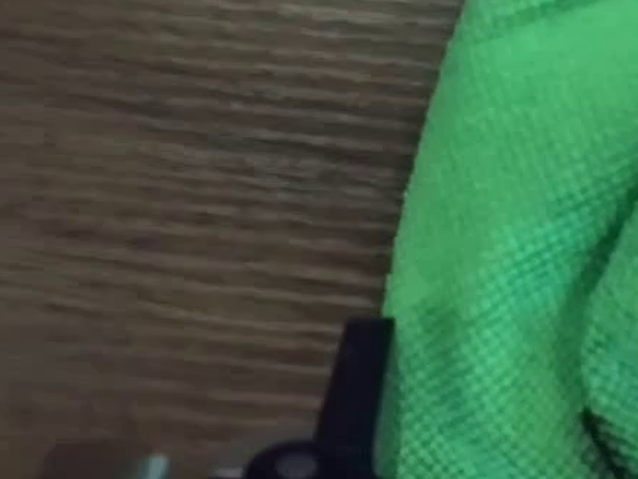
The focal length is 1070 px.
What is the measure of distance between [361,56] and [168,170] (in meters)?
0.036

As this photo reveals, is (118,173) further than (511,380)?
Yes

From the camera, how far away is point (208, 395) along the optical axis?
0.589 ft

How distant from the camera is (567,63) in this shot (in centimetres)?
15.4

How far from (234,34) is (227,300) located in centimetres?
4.2

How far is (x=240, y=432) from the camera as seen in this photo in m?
0.179

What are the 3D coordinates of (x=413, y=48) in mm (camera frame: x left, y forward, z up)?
(-15, 169, 30)

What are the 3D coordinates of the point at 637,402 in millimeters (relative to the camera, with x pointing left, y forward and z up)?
(-44, 145, -23)

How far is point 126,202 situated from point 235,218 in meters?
0.018

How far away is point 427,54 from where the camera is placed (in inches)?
6.65

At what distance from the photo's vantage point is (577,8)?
15.6cm

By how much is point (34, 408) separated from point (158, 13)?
0.067 meters

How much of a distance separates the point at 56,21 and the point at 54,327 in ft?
0.161

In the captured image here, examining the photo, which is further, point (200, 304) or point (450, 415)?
point (200, 304)

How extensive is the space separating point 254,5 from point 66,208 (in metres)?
0.045

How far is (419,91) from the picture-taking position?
0.169 m

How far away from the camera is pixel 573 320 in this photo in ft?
0.504

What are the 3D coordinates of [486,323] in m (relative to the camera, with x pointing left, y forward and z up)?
(-0.024, 0.153, -0.012)

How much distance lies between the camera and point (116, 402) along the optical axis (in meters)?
0.183

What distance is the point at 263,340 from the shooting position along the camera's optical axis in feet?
0.581

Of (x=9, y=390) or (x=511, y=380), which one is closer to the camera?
(x=511, y=380)
